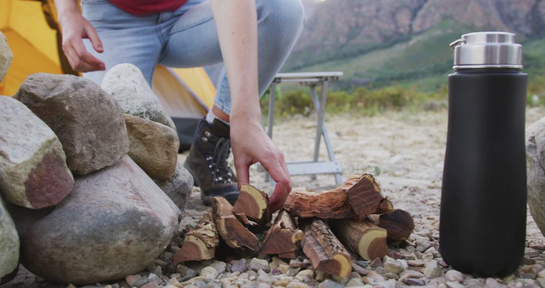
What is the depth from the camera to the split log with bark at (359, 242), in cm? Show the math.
Edge pixels: (333, 231), (386, 231)
True span across the line of sight ≈ 6.3 cm
Span in the image = 386 - 333 = 53 px
Focal length ≈ 580 px
Depth = focal length · true span / span in the image = 580 · 6.3 / 53 = 68.9 cm
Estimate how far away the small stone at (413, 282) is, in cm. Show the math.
Edge pixels: (402, 281), (424, 282)
True span across the line of sight ≈ 2.4 cm
Span in the image = √((424 - 402)² + (282 - 281)²) = 22 px
Depth = focal length · true span / span in the image = 580 · 2.4 / 22 = 63.3 cm
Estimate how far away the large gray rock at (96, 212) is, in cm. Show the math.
Edge pixels: (21, 264), (172, 199)
True span across the line of sight ≈ 16.8 cm
Span in the image = √((172 - 21)² + (264 - 199)²) = 164 px
Depth = focal length · true span / span in the image = 580 · 16.8 / 164 = 59.4 cm
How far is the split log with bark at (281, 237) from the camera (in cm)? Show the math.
Edge pixels: (284, 210), (264, 255)
True span across the line of sight ≈ 5.7 cm
Span in the image = √((284 - 264)² + (255 - 210)²) = 49 px
Depth = focal length · true span / span in the image = 580 · 5.7 / 49 = 67.5 cm
